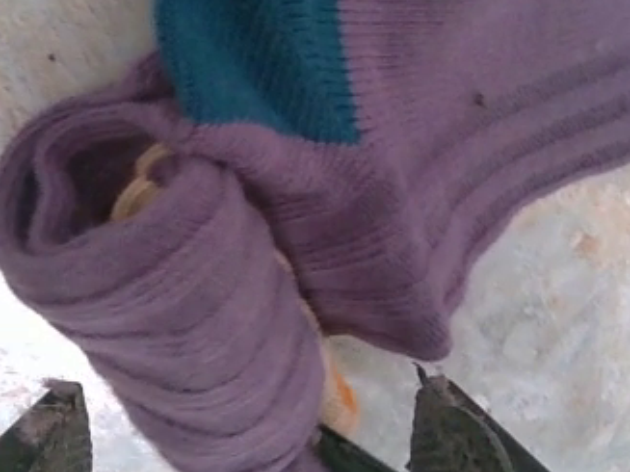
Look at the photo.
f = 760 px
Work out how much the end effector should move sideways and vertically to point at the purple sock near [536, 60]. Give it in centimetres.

It needs 6.2 cm right and 1.7 cm up.

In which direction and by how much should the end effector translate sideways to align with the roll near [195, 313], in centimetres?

0.9 cm left.

